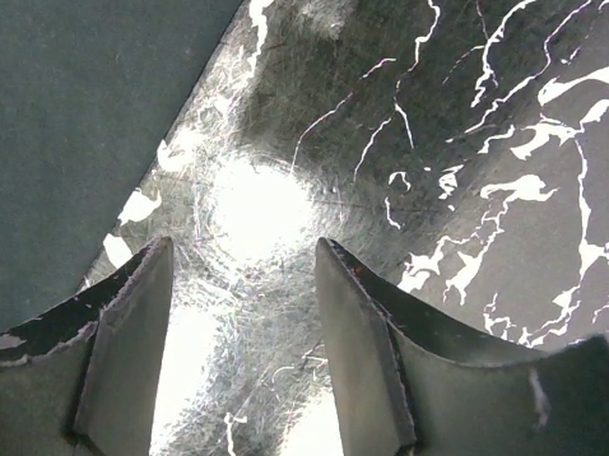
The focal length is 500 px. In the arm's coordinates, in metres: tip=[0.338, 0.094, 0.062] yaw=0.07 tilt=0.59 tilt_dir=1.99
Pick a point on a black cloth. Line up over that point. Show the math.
Black cloth: pixel (32, 21)
Where the gripper would land: (274, 192)
Error right in the picture ~ -0.099 m
Error up in the picture ~ 0.066 m
Picture right, in the arm's axes = (cos(yaw), sin(yaw)) = (cos(0.07), sin(0.07)) = (0.998, 0.070)
Picture up, in the arm's axes = (-sin(yaw), cos(yaw)) = (-0.070, 0.998)
Move = error right * picture right + error up * picture up = -0.099 * (0.998, 0.070) + 0.066 * (-0.070, 0.998) = (-0.103, 0.059) m
New position = tip + move = (0.338, 0.094) + (-0.103, 0.059) = (0.235, 0.153) m
Distance to move = sqrt((-0.103)**2 + 0.059**2) = 0.119 m
Lined up already (within 0.02 m)? 0.119 >= 0.02, so no
